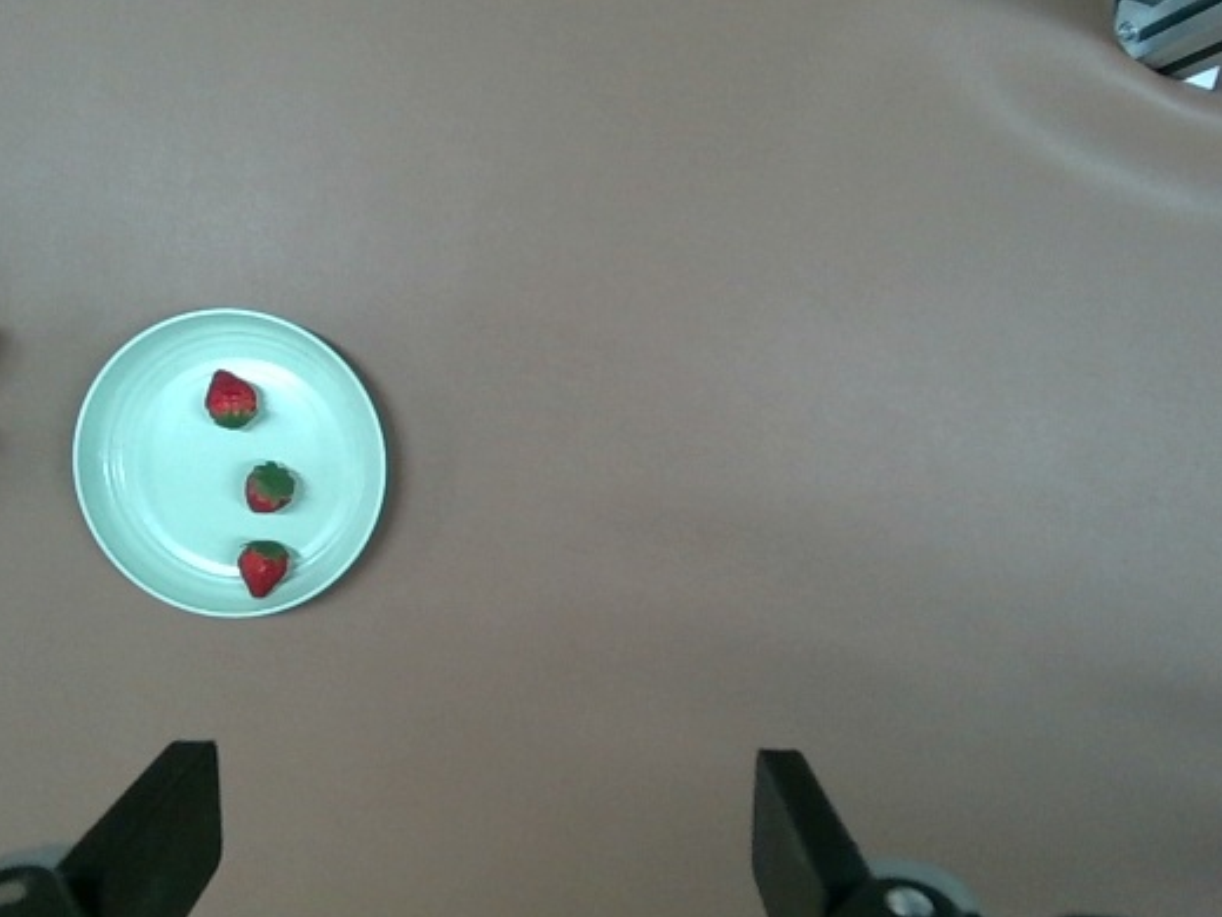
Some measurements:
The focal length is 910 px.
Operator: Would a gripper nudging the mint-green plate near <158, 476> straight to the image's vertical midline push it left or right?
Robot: Right
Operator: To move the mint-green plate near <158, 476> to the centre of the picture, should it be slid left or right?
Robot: Right
